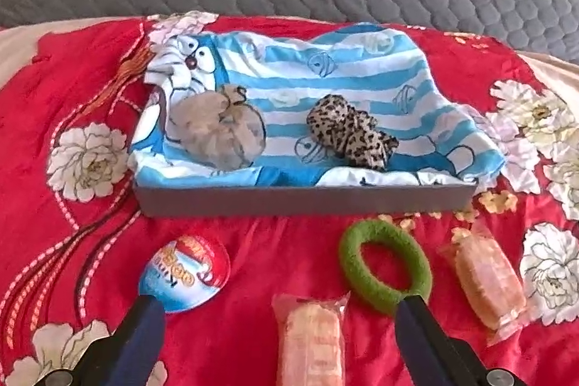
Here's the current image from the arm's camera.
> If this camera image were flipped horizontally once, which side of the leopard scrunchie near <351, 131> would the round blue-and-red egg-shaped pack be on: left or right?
Right.
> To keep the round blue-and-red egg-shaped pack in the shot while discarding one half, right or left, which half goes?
Right.
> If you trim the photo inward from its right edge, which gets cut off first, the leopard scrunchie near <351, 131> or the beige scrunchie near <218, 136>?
The leopard scrunchie.
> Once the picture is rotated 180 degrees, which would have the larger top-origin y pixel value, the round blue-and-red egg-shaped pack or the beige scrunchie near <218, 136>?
The beige scrunchie.
